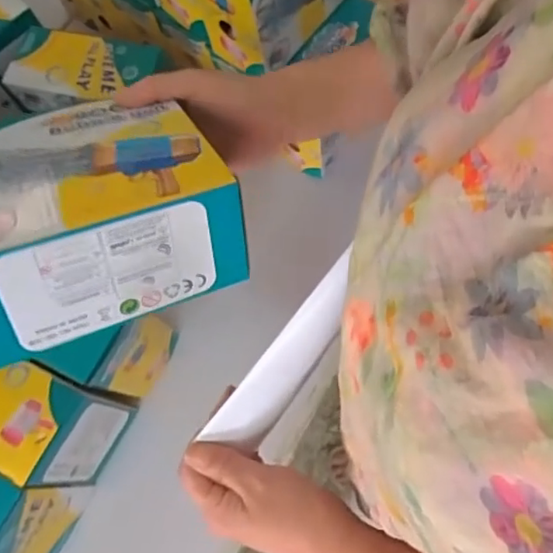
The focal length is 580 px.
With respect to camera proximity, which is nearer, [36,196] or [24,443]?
[36,196]

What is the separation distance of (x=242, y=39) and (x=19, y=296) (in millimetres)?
351

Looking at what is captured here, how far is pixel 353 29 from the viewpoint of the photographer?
0.618 metres

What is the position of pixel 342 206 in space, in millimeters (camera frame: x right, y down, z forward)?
(90, -96, 775)

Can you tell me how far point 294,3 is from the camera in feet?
1.813

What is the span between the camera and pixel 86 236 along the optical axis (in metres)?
0.322

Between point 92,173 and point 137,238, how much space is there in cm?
5.6

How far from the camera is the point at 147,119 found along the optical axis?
1.324 feet

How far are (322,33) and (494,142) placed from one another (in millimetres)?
452

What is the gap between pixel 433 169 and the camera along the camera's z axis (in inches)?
10.56

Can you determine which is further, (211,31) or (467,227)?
(211,31)

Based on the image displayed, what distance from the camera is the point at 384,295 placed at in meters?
0.276

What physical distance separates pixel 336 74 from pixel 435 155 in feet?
0.639

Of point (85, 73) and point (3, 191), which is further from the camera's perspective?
point (85, 73)

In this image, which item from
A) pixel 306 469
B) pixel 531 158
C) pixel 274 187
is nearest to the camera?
pixel 531 158

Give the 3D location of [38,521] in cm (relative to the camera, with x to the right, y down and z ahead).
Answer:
(-20.6, 21.0, 57.2)

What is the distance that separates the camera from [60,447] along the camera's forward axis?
21.30 inches

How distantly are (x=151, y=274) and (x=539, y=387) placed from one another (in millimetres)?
228

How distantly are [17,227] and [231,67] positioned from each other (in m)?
0.385

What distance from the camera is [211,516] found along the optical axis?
402 millimetres

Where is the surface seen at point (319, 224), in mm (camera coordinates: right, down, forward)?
(60, -74, 789)

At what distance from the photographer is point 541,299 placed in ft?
0.706

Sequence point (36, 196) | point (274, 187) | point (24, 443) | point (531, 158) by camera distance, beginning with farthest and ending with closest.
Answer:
point (274, 187), point (24, 443), point (36, 196), point (531, 158)
